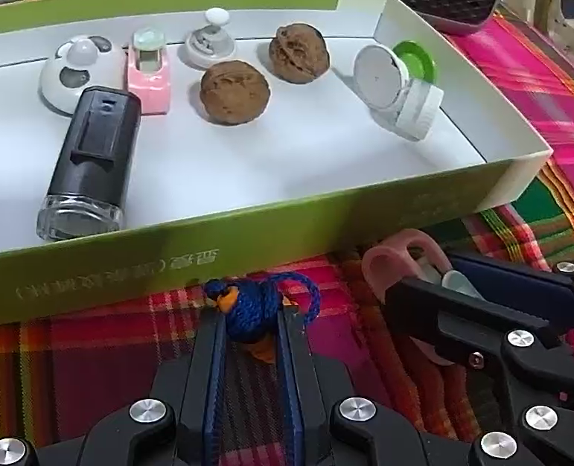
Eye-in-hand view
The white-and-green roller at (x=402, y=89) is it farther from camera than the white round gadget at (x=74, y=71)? Yes
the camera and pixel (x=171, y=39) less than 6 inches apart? No
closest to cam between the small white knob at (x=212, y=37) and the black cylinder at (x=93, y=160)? The black cylinder is nearer the lens.
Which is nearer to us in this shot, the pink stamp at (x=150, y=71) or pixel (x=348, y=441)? The closer one is pixel (x=348, y=441).
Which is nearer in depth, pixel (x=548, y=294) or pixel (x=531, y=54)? Pixel (x=548, y=294) is the nearer one.
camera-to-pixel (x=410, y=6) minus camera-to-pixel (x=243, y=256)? 5.8 inches.
